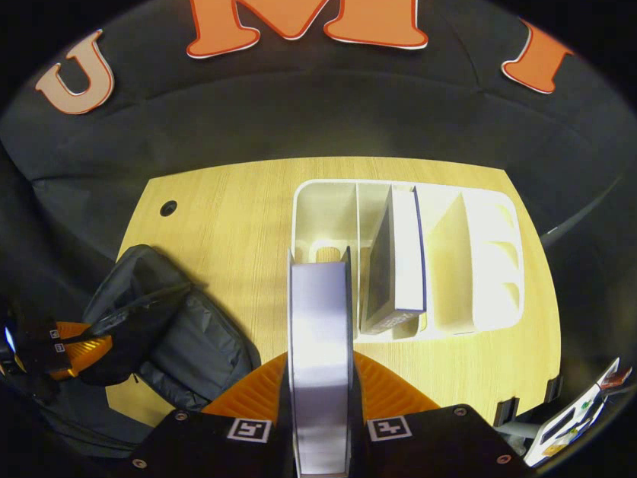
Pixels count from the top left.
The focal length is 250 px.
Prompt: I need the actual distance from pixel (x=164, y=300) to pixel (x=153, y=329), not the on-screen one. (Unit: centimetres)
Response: 8.1 cm

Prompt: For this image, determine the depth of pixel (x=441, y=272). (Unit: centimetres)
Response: 38.7 cm

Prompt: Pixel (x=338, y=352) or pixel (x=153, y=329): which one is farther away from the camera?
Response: pixel (x=153, y=329)

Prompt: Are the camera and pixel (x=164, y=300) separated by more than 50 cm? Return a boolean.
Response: false

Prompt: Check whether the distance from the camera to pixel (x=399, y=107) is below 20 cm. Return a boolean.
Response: false

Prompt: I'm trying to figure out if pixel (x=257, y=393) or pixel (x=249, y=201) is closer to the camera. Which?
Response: pixel (x=257, y=393)

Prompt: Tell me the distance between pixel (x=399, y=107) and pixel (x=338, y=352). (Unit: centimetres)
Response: 47.7 cm

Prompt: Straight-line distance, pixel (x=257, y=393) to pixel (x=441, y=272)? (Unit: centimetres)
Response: 38.8 cm

